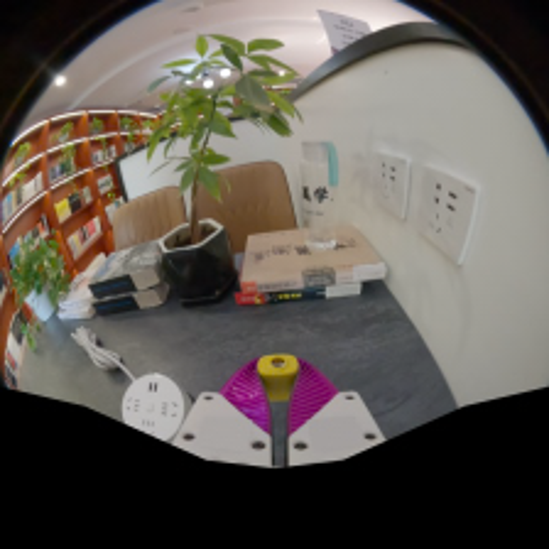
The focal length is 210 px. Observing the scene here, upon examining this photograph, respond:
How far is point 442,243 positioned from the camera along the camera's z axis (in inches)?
7.29

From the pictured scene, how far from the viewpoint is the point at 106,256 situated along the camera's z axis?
209.4 cm

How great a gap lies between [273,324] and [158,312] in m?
0.230

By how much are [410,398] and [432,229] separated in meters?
0.205

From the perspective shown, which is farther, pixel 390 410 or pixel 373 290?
pixel 373 290

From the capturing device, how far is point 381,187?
29.3 centimetres

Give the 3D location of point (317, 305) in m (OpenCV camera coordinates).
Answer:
(0.068, 0.050, 0.338)

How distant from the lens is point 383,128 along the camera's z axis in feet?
0.767

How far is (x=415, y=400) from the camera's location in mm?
179

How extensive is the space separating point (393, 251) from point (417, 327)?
0.129 metres

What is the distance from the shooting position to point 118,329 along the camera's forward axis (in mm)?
337

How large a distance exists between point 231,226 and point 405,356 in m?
0.828

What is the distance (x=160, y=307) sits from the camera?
1.241ft

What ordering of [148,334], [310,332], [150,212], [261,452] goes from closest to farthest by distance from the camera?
1. [261,452]
2. [310,332]
3. [148,334]
4. [150,212]

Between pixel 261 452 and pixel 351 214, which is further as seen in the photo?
pixel 351 214

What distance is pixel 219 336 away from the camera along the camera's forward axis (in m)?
0.310

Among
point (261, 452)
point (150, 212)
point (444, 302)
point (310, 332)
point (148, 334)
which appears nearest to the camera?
point (261, 452)

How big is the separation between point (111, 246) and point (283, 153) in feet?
7.609

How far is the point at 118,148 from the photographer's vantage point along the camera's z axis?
6.964 feet

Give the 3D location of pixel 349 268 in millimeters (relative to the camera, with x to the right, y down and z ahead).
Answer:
(117, -9, 325)

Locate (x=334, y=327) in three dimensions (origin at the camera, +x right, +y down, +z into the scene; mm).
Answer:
(87, 77, 297)

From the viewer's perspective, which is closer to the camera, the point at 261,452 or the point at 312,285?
the point at 261,452

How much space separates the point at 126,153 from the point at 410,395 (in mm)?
1777
